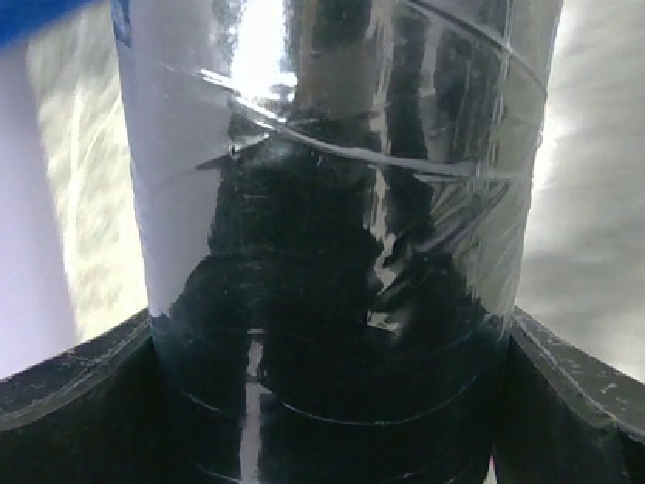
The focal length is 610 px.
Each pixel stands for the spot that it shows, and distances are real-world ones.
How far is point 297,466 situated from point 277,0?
66mm

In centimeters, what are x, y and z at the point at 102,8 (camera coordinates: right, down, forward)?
(-12.5, -13.4, 35.3)

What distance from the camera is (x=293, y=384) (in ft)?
0.29

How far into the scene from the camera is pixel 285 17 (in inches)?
2.79

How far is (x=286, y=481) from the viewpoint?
0.09 m

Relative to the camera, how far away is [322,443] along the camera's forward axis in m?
0.09

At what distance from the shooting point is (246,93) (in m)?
0.07

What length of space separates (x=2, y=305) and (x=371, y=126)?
1.261ft

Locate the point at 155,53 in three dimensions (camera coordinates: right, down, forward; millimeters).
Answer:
(-22, -24, 80)

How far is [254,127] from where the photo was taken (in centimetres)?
7.6

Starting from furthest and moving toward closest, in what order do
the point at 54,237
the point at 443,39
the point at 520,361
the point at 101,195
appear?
the point at 54,237
the point at 101,195
the point at 520,361
the point at 443,39

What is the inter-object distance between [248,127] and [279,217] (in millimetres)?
12

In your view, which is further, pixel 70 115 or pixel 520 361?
pixel 70 115

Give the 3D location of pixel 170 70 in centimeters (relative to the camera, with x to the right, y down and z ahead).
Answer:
(-1.9, -2.2, 7.9)

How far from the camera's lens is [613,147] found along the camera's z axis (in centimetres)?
20.6

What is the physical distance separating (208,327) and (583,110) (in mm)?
174

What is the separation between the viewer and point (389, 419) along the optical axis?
91mm

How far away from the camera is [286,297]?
8.3 cm

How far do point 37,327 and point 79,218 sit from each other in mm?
85

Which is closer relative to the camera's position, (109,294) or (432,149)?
(432,149)

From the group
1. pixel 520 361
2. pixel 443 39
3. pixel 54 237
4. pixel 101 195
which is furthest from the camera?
pixel 54 237
